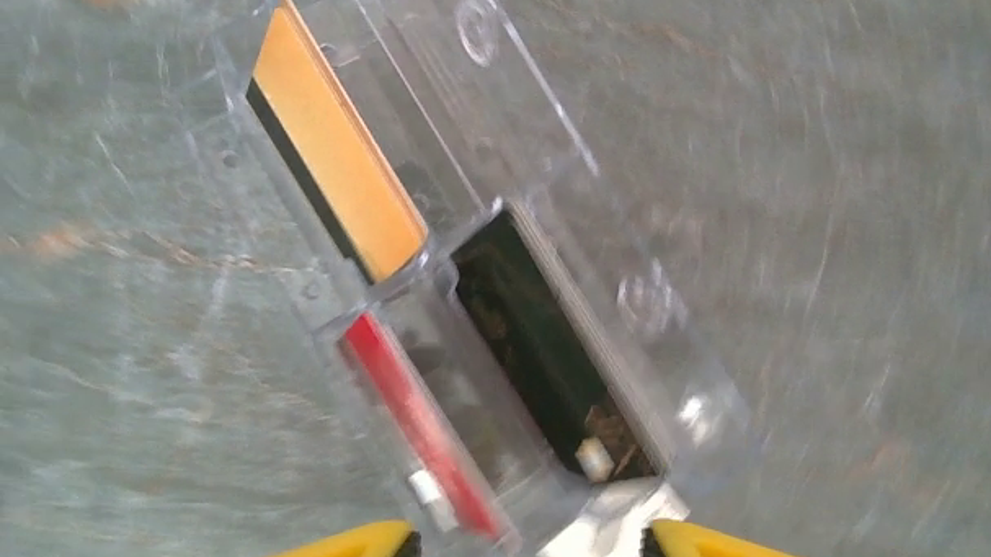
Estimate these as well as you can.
Estimate the distance between the fingertips and the white card at 613,551.
(1) 0.10 m
(2) 0.17 m
=> (2)
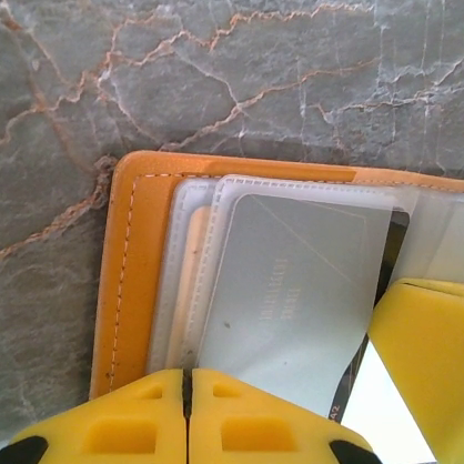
Estimate the distance between the fingertips and the grey card at 298,296.
=> 0.03 m
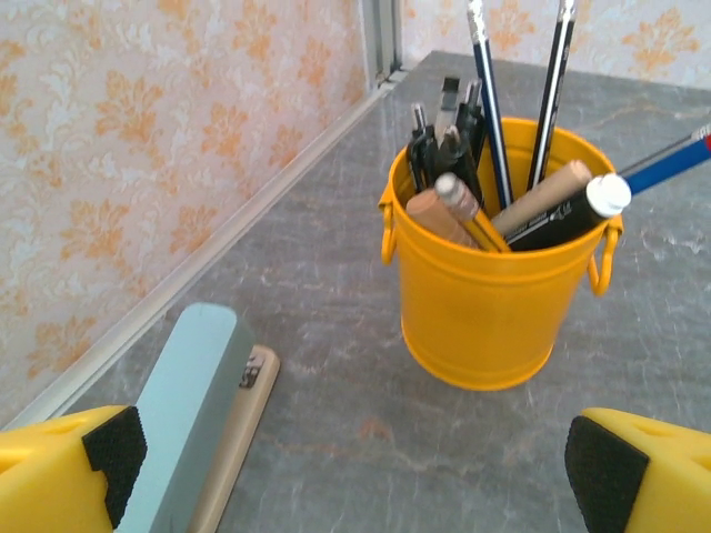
Estimate the distance between the fingertips and the yellow bucket at 494,299.
(1) 0.11 m
(2) 0.06 m
=> (1)
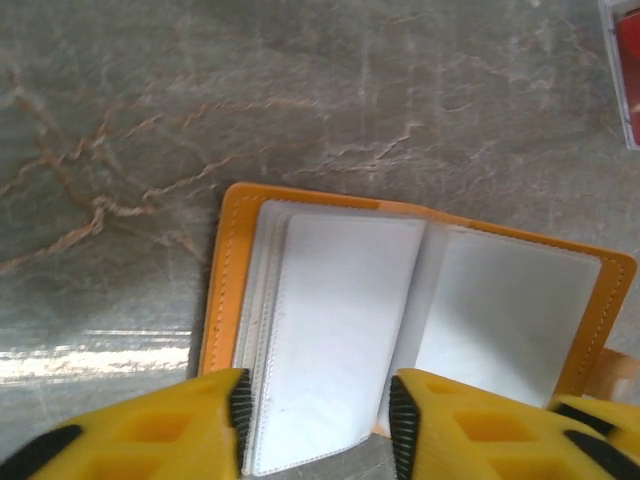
Estimate the distance between the fingertips and the stacked pale sleeves at 339,320.
(1) 0.04 m
(2) 0.06 m
=> (1)
